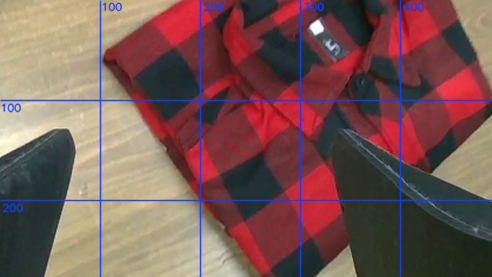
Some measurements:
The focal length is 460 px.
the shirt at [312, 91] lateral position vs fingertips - right by 76 millimeters
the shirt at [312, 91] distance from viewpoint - 349 millimeters
